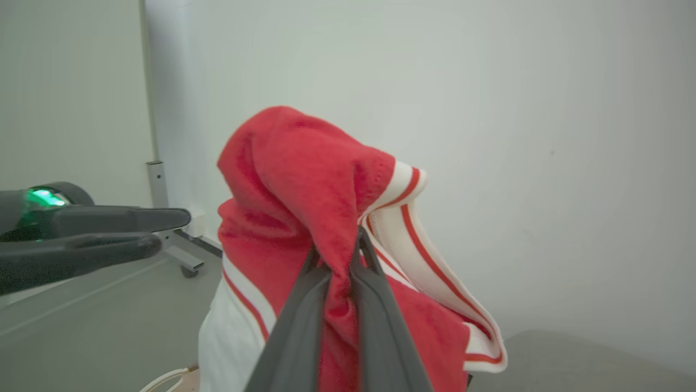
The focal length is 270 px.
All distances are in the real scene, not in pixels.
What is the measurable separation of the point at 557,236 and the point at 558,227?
0.052 feet

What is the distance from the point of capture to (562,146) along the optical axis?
0.435 meters

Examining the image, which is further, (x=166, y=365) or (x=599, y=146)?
(x=166, y=365)

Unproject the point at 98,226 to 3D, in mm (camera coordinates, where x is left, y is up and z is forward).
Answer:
(144, -6, 150)

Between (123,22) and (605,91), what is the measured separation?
108.6cm

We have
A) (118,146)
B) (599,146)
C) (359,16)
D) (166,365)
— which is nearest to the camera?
(599,146)

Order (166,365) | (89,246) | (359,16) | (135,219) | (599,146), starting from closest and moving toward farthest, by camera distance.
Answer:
(89,246) → (135,219) → (599,146) → (359,16) → (166,365)

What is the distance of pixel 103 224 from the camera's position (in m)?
0.151

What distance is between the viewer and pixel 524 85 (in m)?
0.437

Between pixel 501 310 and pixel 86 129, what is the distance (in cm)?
110.8

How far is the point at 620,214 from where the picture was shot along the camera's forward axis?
420 mm

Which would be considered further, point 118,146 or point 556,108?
point 118,146

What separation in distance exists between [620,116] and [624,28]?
0.128 meters

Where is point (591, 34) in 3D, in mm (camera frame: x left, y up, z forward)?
(-380, 278, 374)

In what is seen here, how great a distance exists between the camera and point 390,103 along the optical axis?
0.557 metres

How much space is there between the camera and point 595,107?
0.399 metres

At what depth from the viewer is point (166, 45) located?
2.779 ft

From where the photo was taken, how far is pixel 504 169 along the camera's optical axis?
0.489 meters

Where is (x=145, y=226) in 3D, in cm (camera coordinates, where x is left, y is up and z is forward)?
(12.0, -0.6, 15.7)

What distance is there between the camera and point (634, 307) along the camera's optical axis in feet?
1.456

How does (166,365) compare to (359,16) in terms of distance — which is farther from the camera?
(166,365)

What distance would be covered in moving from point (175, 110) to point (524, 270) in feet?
3.762

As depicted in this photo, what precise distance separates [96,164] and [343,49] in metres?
0.728
